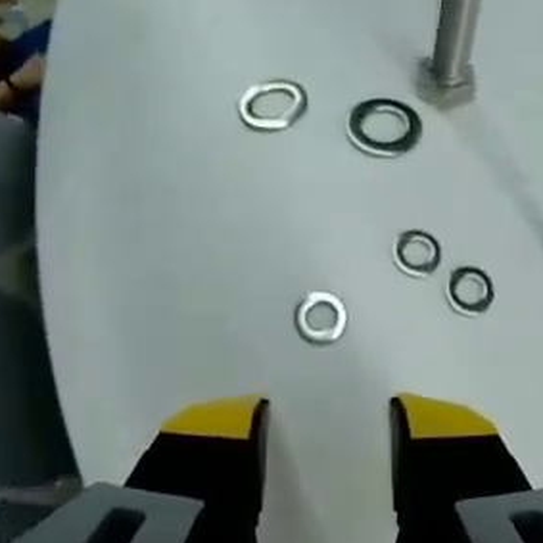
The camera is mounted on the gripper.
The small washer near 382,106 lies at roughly 194 millimeters from the camera.
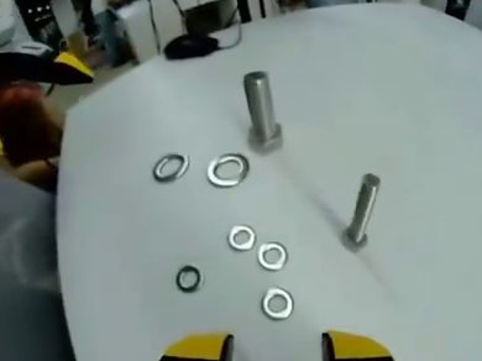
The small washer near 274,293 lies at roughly 154 millimeters from the camera.
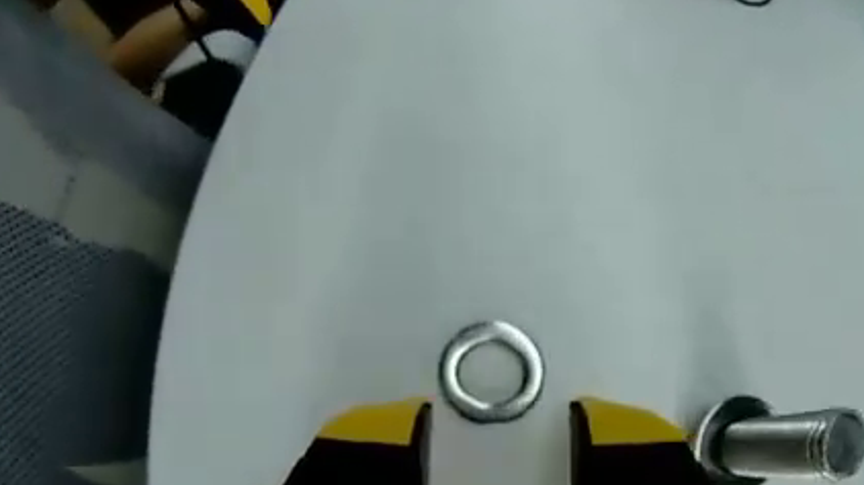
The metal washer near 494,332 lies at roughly 147 millimeters from the camera.
